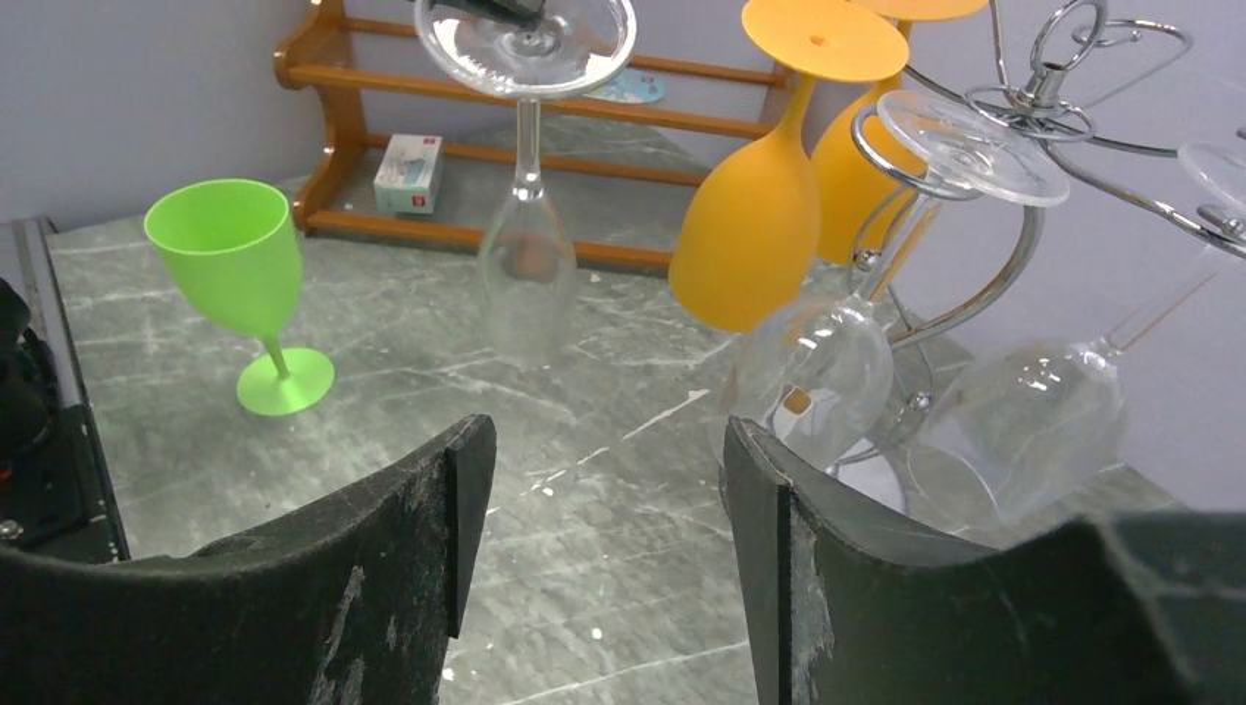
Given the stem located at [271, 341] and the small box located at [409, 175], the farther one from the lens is the small box.
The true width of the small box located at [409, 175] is 6.4 centimeters.
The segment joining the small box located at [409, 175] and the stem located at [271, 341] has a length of 26.0 centimeters.
